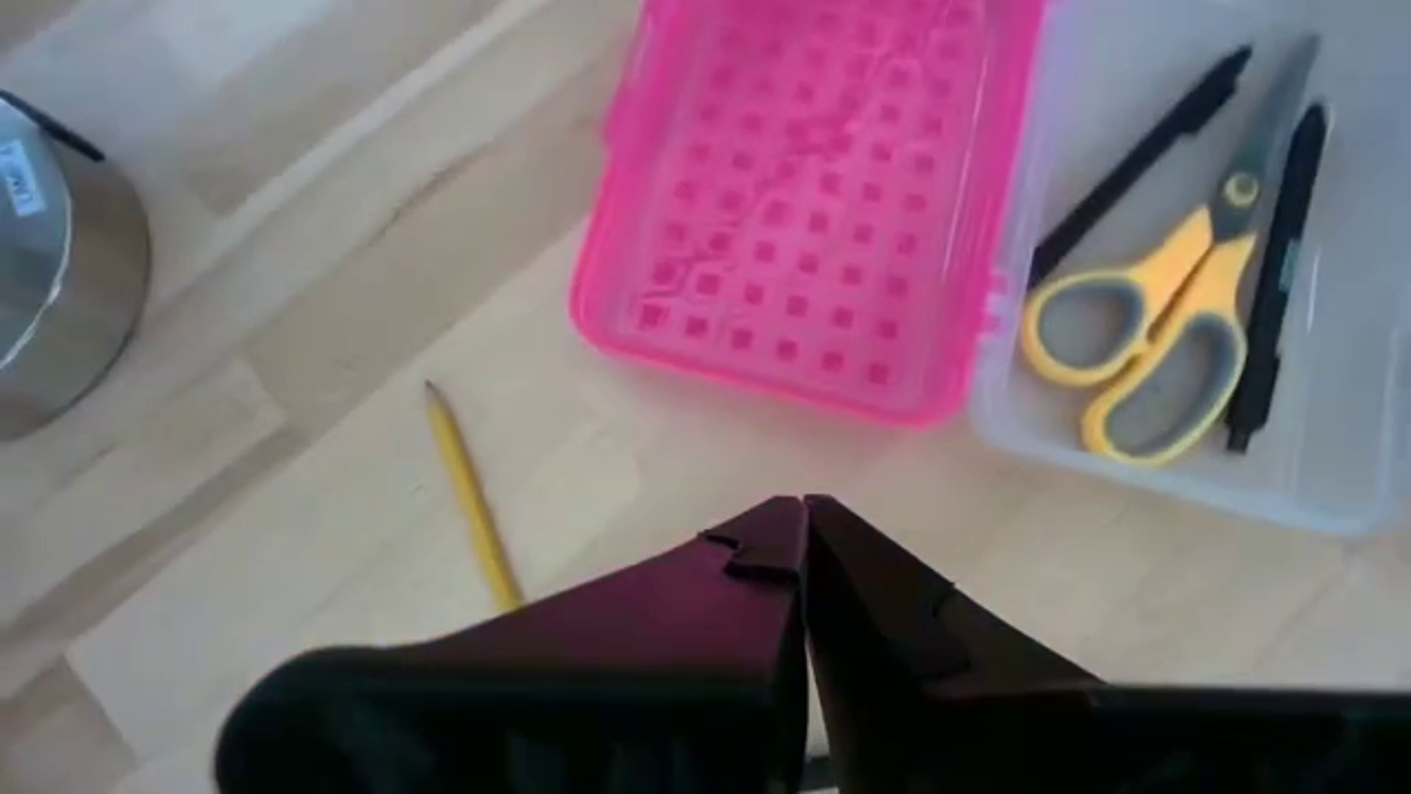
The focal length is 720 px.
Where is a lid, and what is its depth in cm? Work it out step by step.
Position in the image: (814, 199)
Edge pixels: (604, 144), (1005, 219)
Size in the image = √((1005 - 604)² + (219 - 144)²) = 408 px
Real size ≈ 13.7 cm
Depth = focal length · real size / size in the image = 720 · 13.7 / 408 = 24.2 cm
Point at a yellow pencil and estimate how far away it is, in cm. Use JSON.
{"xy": [472, 495], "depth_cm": 24.3}
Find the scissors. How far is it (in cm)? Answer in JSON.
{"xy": [1167, 331], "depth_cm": 24.7}
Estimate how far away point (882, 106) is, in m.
0.269
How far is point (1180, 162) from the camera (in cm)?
26.7
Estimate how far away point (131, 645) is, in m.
0.235
